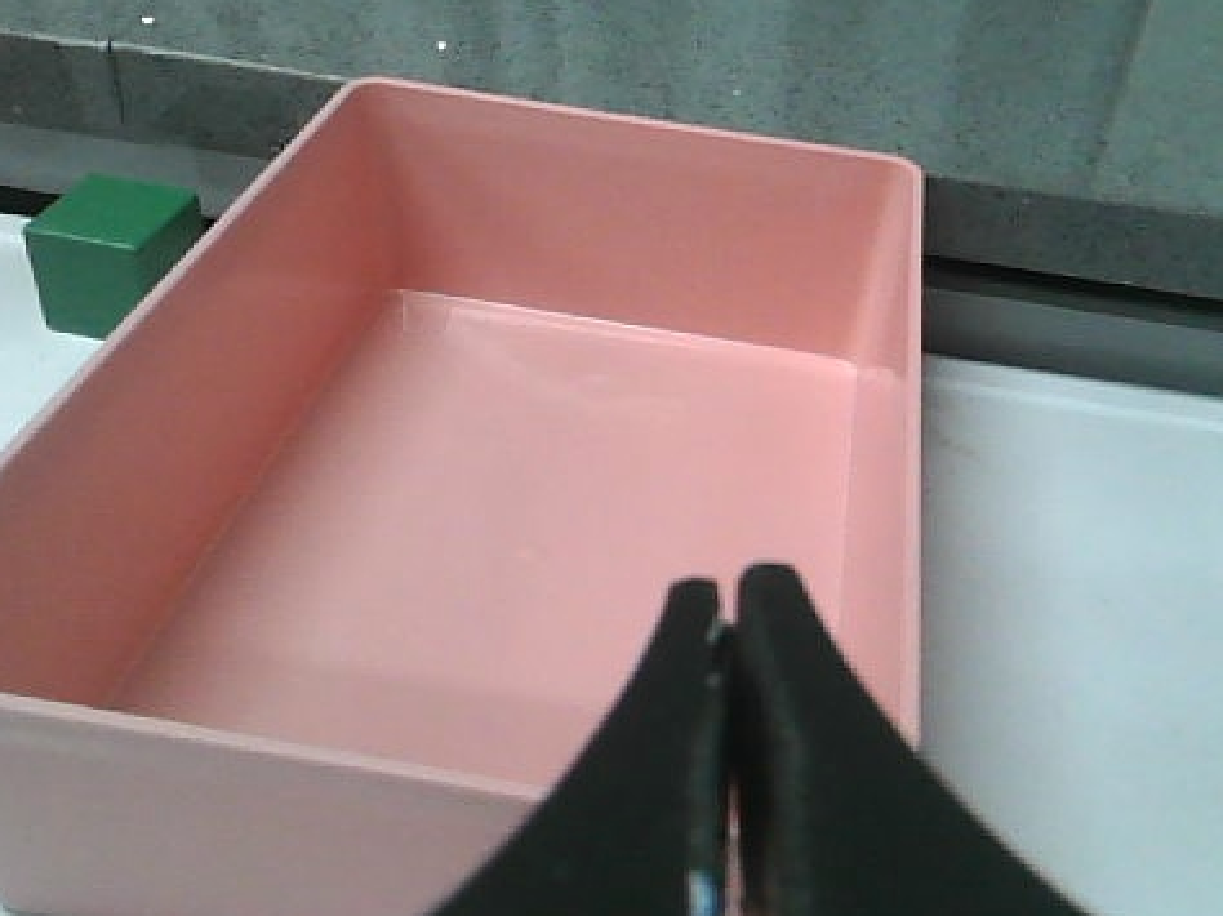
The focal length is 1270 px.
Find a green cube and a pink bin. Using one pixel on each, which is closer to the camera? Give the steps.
Green cube: pixel (99, 248), depth ≈ 51.0 cm
Pink bin: pixel (300, 597), depth ≈ 42.7 cm
Comparison: 42.7 < 51.0
Closer to the camera: pink bin
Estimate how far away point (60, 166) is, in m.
0.585
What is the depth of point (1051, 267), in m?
0.553
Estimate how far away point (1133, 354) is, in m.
0.586
